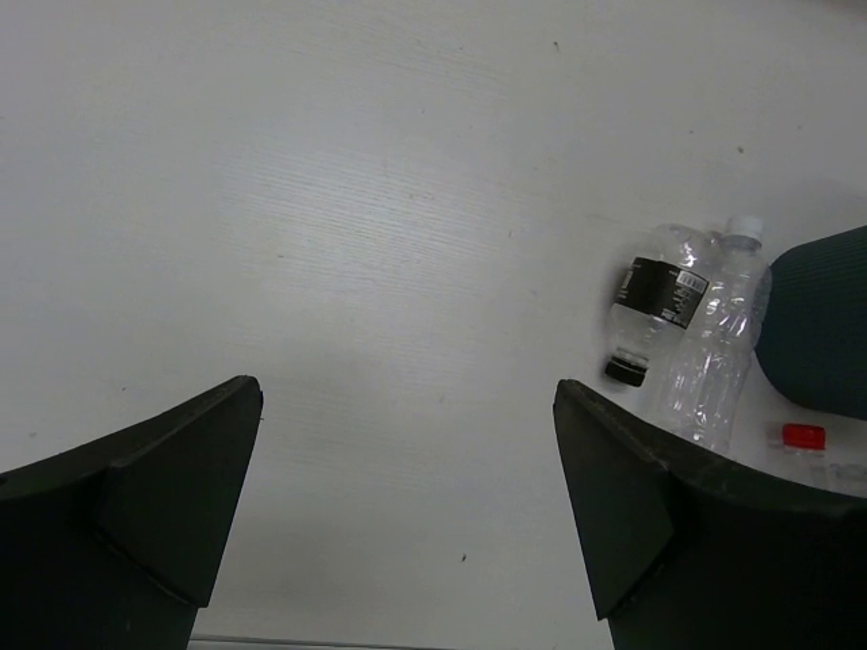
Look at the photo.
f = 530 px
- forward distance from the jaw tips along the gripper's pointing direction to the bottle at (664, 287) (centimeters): 20.7
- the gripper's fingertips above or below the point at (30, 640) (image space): above
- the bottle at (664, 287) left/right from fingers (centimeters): right by 19.2
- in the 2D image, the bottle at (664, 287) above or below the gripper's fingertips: above
